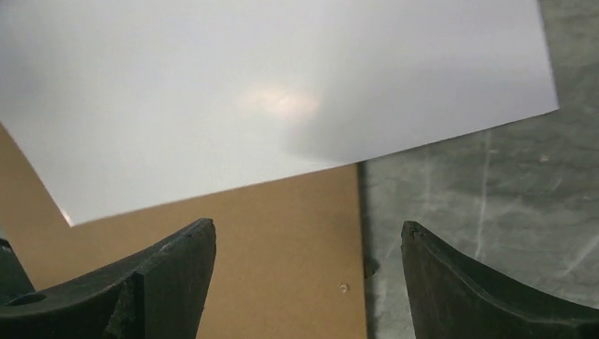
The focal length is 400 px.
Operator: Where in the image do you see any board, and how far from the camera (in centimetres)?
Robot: (303, 236), 20.3 centimetres
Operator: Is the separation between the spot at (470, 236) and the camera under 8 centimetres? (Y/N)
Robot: N
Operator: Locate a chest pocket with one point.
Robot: chest pocket not found
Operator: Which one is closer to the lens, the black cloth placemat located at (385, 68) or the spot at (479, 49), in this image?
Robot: not in frame
